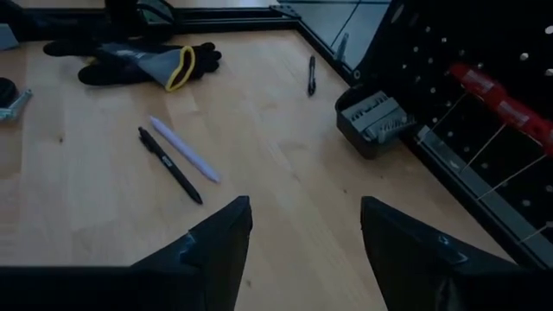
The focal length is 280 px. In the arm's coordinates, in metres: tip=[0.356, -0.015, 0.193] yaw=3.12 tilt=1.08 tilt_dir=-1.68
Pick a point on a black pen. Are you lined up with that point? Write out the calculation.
Black pen: pixel (147, 139)
Spot straight below the gripper: below the picture
Error right in the picture ≈ -0.154 m
Error up in the picture ≈ 0.198 m
Picture right, in the arm's axes = (cos(yaw), sin(yaw)) = (cos(3.12), sin(3.12)) = (-1.000, 0.022)
Picture up, in the arm's axes = (-sin(yaw), cos(yaw)) = (-0.022, -1.000)
Move = error right * picture right + error up * picture up = -0.154 * (-1.000, 0.022) + 0.198 * (-0.022, -1.000) = (0.150, -0.201) m
Target = tip + move = (0.356, -0.015) + (0.150, -0.201) = (0.506, -0.216) m
Length of the move = sqrt(0.150^2 + (-0.201)^2) = 0.251 m
Lined up (within 0.02 m)? 0.251 >= 0.02, so no
